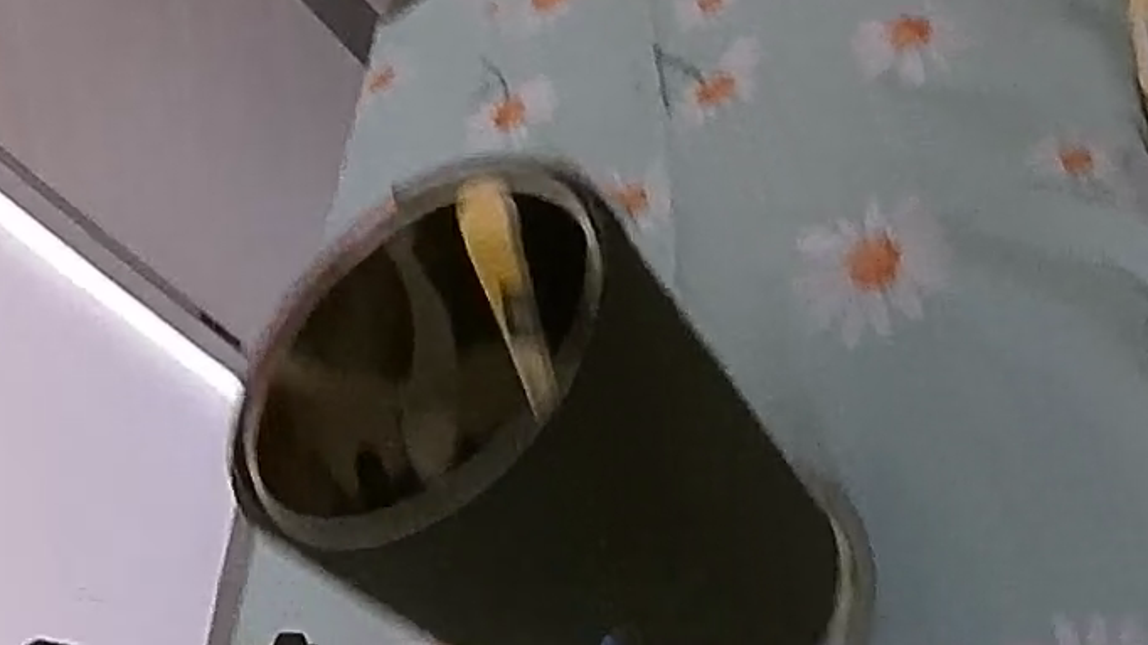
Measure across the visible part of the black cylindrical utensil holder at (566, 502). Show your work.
True size ~ 9.4 cm
Opposite edges: (378, 607), (716, 360)
Size in pixels = sqrt((716 - 378)**2 + (607 - 360)**2) = 419 px
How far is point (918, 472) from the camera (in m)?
0.309
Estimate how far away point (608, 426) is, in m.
0.202
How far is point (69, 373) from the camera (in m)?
1.706
